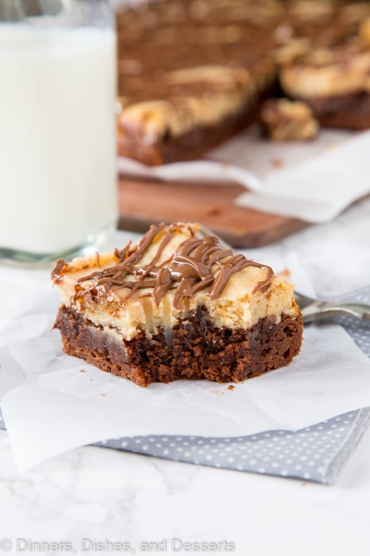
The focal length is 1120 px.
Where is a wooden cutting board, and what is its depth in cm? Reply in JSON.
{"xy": [199, 210], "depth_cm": 43.1}
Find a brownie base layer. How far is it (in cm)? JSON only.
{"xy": [185, 348], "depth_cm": 30.4}
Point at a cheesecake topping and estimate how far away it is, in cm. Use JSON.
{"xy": [171, 271], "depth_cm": 30.6}
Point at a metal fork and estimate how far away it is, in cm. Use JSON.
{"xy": [329, 308], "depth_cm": 32.6}
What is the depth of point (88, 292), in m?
0.30
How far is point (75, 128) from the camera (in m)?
0.37
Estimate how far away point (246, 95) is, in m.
0.54
